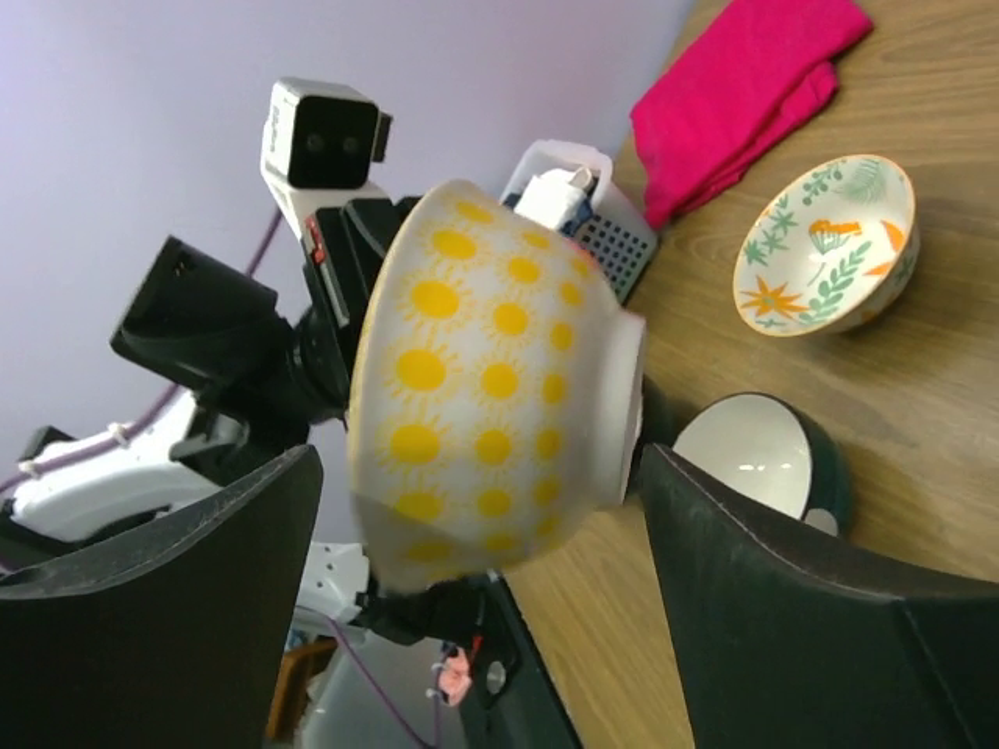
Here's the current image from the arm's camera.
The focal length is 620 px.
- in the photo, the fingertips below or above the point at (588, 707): Above.
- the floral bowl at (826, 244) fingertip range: 363 mm.
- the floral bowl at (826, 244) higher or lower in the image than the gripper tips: Higher.
